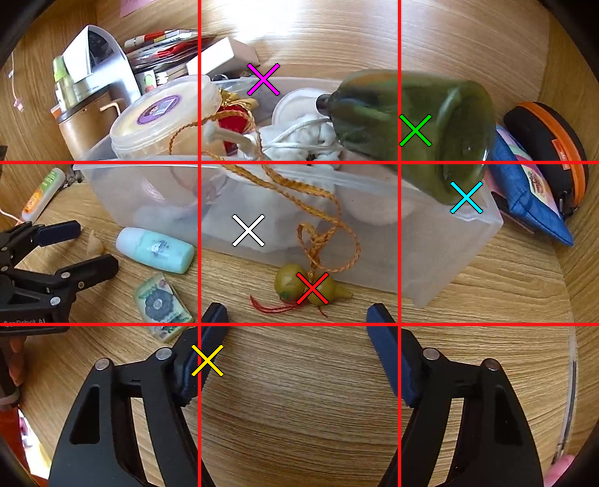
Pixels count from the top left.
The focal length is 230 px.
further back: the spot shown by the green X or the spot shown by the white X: the spot shown by the white X
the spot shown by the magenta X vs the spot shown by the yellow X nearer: the spot shown by the yellow X
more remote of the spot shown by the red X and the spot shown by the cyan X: the spot shown by the red X
